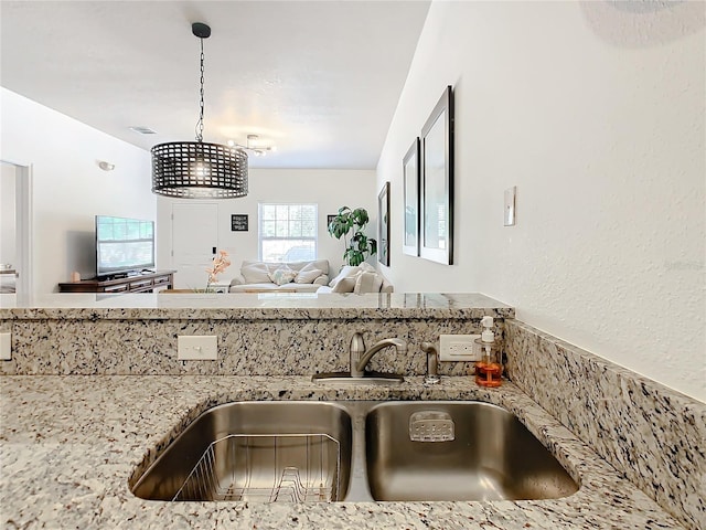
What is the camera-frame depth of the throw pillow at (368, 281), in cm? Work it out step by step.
Edge pixels: (355, 283), (382, 283)
Actual span across the line of sight ~ 27.7 cm
Apparent span = 382 - 355 = 27 px
Focal length ~ 400 px
Depth = focal length * actual span / apparent span = 400 * 27.7 / 27 = 410.4 cm
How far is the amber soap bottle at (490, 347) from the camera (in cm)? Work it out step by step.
Edge pixels: (488, 315), (488, 387)
Actual span across the line of sight ~ 19.4 cm
Apparent span = 387 - 315 = 72 px
Depth = focal length * actual span / apparent span = 400 * 19.4 / 72 = 107.8 cm
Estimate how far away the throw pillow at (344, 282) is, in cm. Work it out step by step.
Edge pixels: (332, 292), (359, 274)
Actual span across the line of sight ~ 34.0 cm
Apparent span = sqrt((359 - 332)**2 + (292 - 274)**2) = 32 px
Depth = focal length * actual span / apparent span = 400 * 34.0 / 32 = 425.0 cm
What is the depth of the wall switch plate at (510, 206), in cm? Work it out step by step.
Edge pixels: (510, 187), (509, 226)
Actual span across the line of sight ~ 12.3 cm
Apparent span = sqrt((510 - 509)**2 + (226 - 187)**2) = 39 px
Depth = focal length * actual span / apparent span = 400 * 12.3 / 39 = 126.2 cm
